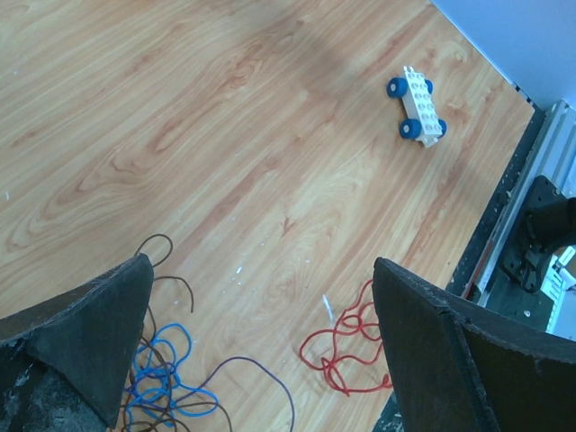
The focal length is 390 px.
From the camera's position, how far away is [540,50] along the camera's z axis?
0.713 m

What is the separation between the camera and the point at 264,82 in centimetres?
47.5

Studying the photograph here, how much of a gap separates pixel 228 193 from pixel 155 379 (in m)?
0.191

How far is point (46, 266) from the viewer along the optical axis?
0.319m

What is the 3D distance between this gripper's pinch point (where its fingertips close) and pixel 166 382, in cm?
23.8

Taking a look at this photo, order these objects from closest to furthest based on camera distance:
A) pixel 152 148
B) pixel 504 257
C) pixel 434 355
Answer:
pixel 434 355
pixel 152 148
pixel 504 257

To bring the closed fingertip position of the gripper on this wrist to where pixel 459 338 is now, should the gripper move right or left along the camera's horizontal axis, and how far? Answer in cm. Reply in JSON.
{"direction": "right", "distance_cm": 4.8}

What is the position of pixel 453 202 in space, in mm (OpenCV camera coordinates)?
(225, -19, 547)

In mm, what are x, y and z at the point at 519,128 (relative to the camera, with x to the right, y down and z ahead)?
(382, -145, 666)

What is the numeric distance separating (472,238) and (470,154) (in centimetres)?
13.3

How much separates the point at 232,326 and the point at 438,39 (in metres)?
0.569

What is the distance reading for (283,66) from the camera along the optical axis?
1.626 feet

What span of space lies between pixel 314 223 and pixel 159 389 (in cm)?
23.2

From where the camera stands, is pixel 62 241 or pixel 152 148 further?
pixel 152 148

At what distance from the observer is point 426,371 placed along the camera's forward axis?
103 millimetres

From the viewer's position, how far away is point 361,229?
0.468m

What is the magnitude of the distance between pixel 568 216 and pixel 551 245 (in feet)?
0.168

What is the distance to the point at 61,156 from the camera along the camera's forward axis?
35.1 cm

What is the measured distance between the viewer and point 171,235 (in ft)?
1.220

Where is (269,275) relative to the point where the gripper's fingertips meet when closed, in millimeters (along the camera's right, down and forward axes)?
(-9, 43, 254)

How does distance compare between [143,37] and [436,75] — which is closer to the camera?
[143,37]

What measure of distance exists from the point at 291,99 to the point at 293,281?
22.5cm

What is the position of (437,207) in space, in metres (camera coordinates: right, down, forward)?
(0.199, -0.011, 0.532)

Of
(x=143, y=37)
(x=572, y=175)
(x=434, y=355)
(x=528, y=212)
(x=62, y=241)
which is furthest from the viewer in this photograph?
(x=572, y=175)

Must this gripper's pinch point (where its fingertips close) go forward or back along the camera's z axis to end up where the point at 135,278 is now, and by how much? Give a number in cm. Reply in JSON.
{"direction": "back", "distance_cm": 2.3}

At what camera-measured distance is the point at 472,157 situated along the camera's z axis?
59.3 cm

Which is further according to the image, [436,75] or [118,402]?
[436,75]
